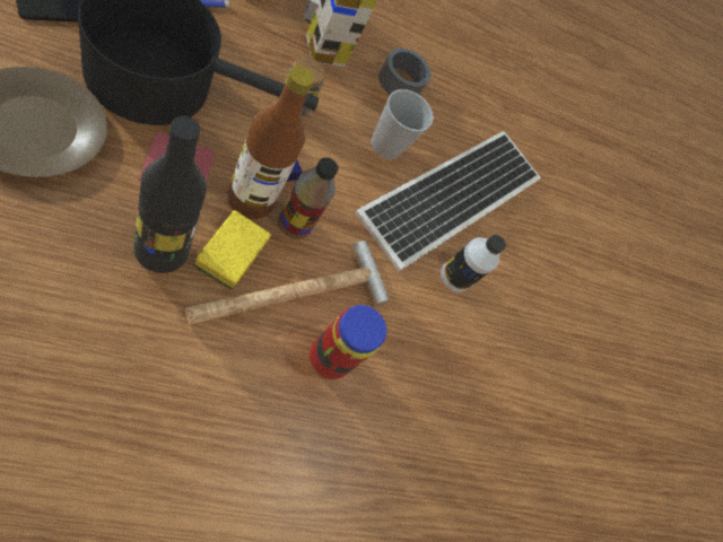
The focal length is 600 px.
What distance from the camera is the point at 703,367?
3.995ft

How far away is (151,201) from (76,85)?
0.350 meters

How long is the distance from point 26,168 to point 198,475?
48.8cm

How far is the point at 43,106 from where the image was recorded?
91.8 cm

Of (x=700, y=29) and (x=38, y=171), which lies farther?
(x=700, y=29)

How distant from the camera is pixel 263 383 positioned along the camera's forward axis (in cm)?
87.1

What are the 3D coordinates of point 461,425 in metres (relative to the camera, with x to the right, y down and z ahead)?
(0.163, 0.250, 0.958)

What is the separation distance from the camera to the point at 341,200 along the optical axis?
1.053 meters

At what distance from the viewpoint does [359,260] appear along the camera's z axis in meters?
0.995

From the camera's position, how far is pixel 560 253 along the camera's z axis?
3.933 ft

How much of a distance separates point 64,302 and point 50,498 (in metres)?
0.248

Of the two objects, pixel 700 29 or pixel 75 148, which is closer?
pixel 75 148

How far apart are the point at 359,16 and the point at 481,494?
0.840 meters

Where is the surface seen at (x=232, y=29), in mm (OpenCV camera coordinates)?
(-238, -447, 1119)

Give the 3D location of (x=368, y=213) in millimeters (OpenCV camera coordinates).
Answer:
(14, -100, 1041)

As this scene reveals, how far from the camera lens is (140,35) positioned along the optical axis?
103.4cm

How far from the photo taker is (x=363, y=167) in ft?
3.609

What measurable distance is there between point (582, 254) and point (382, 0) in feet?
2.309

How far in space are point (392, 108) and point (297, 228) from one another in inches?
12.37

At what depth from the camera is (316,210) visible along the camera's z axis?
2.976 feet
